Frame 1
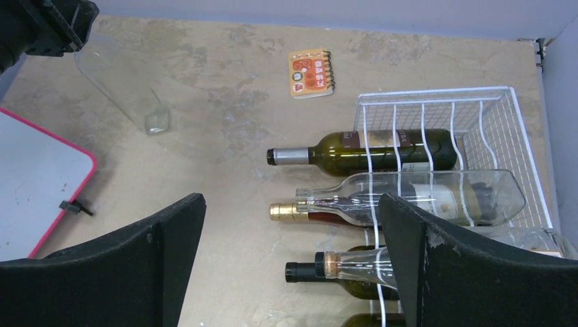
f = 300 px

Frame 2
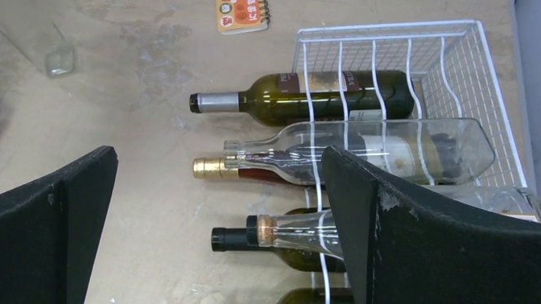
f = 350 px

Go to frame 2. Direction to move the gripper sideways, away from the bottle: left.
